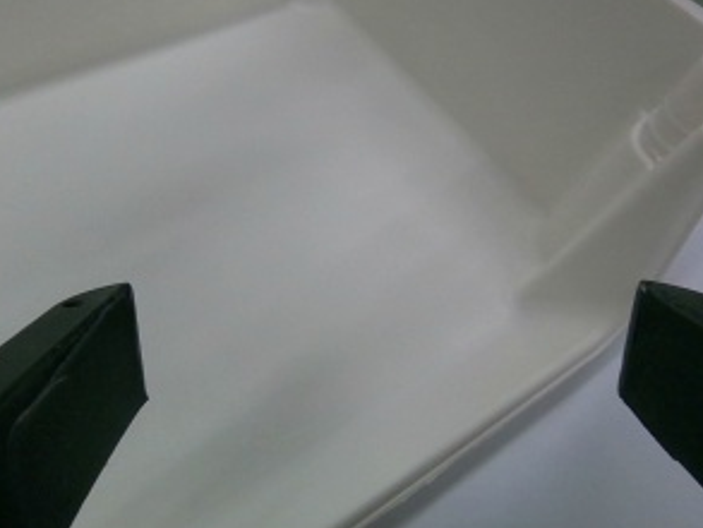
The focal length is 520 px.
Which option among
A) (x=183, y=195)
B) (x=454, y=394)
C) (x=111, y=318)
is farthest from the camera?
(x=183, y=195)

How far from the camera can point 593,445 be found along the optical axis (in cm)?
14.9

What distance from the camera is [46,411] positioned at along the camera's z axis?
2.53 inches

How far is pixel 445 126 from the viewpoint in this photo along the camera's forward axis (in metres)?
0.205

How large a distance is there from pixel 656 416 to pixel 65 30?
22.3 centimetres

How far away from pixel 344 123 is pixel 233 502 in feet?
0.452

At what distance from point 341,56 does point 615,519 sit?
7.52 inches

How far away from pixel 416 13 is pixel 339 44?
0.040 m

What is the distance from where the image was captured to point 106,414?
0.080 metres

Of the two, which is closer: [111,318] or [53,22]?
[111,318]

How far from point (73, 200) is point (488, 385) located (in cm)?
14.7

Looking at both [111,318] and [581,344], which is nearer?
[111,318]

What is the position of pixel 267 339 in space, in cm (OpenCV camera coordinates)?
(-2.5, 2.3, 15.5)

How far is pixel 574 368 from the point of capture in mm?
158

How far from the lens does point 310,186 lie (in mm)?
185

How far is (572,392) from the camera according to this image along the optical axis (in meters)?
0.156

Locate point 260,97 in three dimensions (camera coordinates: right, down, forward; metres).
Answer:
(-0.036, -0.066, 0.205)

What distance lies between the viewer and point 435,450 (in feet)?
0.466

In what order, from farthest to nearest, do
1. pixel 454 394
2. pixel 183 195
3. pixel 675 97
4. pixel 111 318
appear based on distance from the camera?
pixel 183 195, pixel 454 394, pixel 675 97, pixel 111 318

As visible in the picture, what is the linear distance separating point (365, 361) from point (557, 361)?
5.6 centimetres

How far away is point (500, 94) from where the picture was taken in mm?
180

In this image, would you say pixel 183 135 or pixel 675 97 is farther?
pixel 183 135

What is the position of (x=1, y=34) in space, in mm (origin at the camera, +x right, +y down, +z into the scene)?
(-127, -83, 183)
